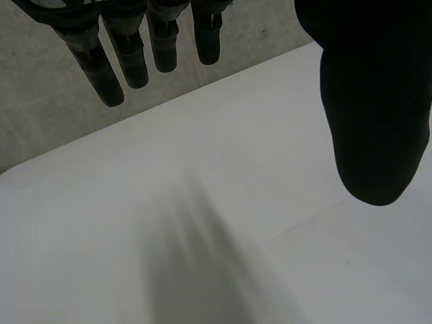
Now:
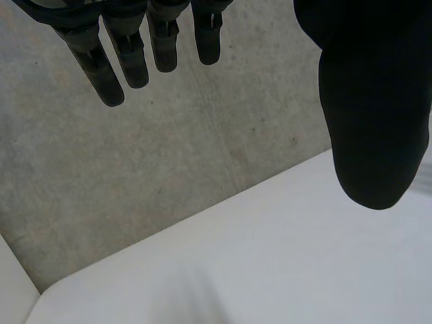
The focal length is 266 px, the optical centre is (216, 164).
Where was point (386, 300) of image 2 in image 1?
[314, 175]
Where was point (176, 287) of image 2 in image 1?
[128, 168]
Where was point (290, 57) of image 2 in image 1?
out of view
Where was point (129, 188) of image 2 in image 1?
[79, 73]
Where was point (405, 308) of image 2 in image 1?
[328, 179]
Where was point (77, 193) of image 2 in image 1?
[16, 74]
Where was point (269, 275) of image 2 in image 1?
[216, 157]
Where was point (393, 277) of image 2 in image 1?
[326, 156]
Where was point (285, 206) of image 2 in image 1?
[244, 98]
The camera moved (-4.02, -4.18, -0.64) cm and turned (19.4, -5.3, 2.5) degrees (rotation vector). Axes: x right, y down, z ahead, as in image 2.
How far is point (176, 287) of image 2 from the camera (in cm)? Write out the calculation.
Match in image 1: (128, 168)
Lens distortion: small
Without the rotation = (128, 168) rotated by (-19.4, 5.3, -2.5) degrees = (152, 264)
Parallax in x = 152 - 176 = -24 px
Pixels from centre = 152 - 216 = -64 px
Depth = (focal length × move right - pixels from centre × move ahead) / parallax = (266 × (-4.02) - (-64) × (-0.64)) / (-24) = (-1069.32 - 40.96) / (-24) = -1110.28 / (-24) = 46.3 cm
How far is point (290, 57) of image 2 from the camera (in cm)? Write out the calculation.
Match in image 1: out of view, so can't triangulate
Estimated depth ≈ 75.5 cm
